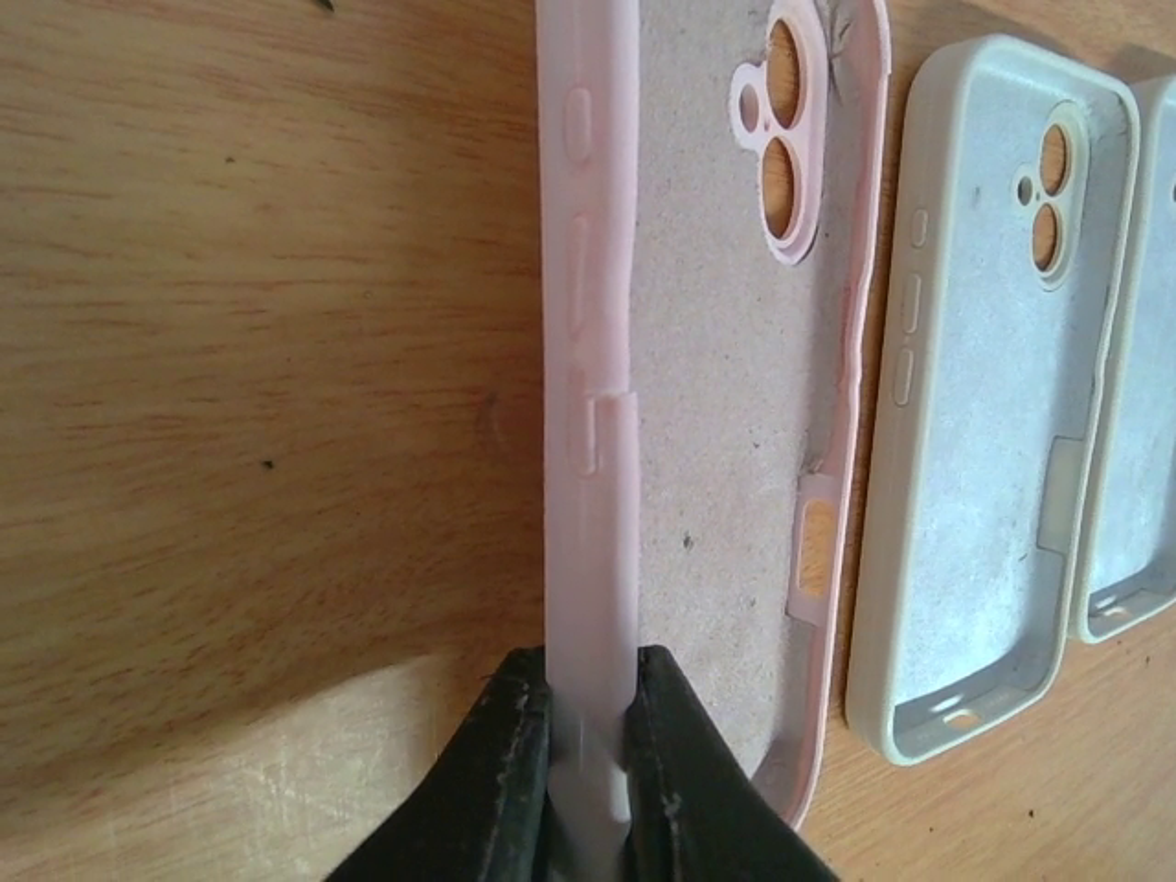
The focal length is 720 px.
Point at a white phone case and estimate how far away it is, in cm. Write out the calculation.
Pixel: (998, 339)
Opposite edges: (959, 742), (1030, 45)
Span in pixels = sqrt((1030 - 959)^2 + (742 - 45)^2) = 701 px
Physical span: about 15.0 cm
Distance from the camera = focal length * physical span / span in pixels = 720 * 15.0 / 701 = 15.4 cm
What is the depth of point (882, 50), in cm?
12.4
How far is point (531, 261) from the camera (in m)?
0.101
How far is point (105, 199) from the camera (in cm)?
7.4
